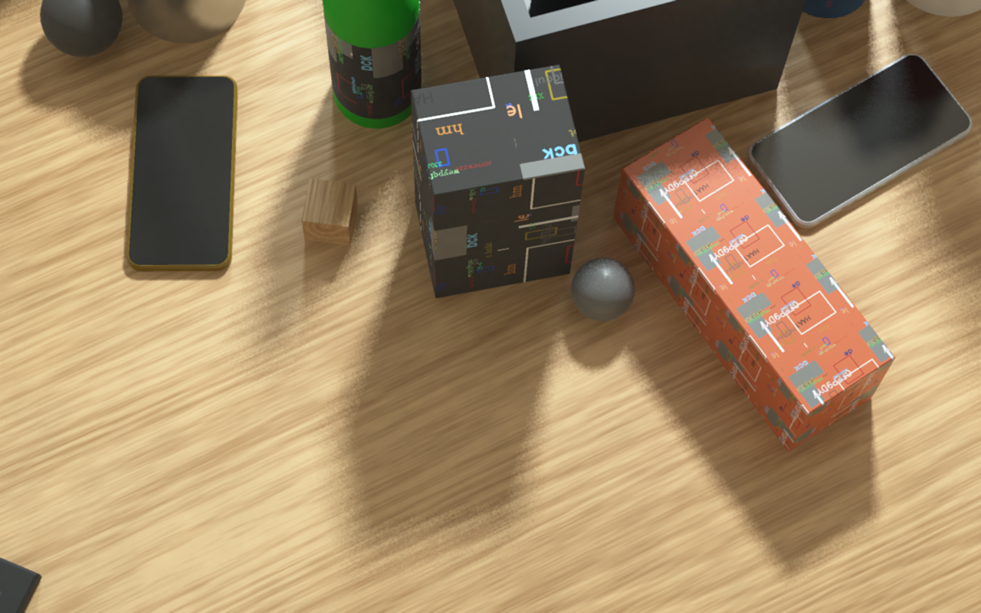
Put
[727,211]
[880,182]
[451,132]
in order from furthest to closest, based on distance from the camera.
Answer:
[880,182] > [727,211] > [451,132]

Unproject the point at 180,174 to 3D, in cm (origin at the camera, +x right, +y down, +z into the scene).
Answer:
(-21.4, -9.1, 139.3)

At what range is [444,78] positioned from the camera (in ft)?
4.702

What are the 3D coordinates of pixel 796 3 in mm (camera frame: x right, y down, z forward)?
(200, -198, 1320)

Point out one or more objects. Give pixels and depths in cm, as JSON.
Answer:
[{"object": "box", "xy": [749, 284], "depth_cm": 129.3}, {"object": "ball", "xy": [602, 289], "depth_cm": 133.1}]

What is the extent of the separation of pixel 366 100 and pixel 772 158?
285 mm

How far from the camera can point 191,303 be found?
4.483 feet

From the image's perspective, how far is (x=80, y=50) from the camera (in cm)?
140.1

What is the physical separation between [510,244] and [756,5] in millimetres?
221

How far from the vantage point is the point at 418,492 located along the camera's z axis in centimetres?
132.1

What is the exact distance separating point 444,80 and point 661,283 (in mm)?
215

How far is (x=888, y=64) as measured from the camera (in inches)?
56.56

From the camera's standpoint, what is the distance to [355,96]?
1377 millimetres

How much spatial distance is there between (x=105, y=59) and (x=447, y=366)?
13.22 inches

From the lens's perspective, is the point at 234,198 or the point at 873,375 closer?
the point at 873,375

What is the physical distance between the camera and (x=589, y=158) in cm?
141.2

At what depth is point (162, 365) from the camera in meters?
1.350

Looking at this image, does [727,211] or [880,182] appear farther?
[880,182]
